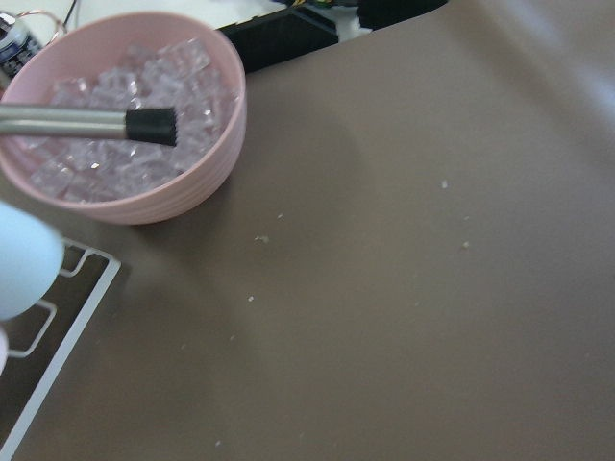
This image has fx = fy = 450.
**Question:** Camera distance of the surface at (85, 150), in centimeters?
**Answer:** approximately 36.6 cm

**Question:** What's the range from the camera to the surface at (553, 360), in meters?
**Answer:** approximately 0.318 m

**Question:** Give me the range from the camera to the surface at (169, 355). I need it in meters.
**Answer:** approximately 0.347 m

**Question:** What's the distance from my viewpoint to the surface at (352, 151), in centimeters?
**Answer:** approximately 41.0 cm

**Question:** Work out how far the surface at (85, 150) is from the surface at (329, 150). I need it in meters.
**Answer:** approximately 0.208 m

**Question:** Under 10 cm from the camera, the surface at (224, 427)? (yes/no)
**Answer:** no

